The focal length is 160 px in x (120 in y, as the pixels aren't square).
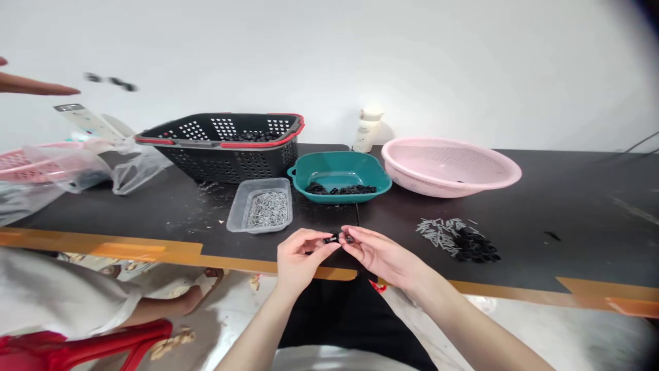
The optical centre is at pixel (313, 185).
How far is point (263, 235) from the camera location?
347mm

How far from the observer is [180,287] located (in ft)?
2.836

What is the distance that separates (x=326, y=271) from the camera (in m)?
0.275

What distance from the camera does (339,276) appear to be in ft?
0.889

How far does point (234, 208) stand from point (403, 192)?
427 millimetres

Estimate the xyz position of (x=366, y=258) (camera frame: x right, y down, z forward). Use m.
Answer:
(0.083, 0.150, 0.255)

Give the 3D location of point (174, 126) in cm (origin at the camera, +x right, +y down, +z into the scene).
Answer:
(-37.2, -21.0, 43.8)

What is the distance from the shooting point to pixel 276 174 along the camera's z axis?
1.358 ft

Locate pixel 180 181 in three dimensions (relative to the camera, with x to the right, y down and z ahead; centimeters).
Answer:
(-39.3, -1.6, 48.5)

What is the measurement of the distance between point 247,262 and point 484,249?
0.427m

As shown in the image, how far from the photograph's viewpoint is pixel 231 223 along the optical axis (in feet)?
0.974

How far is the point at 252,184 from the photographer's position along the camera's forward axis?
40.1 cm

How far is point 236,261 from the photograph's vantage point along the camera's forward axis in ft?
0.951

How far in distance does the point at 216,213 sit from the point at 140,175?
0.297 meters

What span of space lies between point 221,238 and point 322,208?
22.9 cm

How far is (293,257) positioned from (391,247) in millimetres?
136

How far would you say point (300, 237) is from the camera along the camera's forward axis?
231 millimetres

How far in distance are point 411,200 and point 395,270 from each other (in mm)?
303
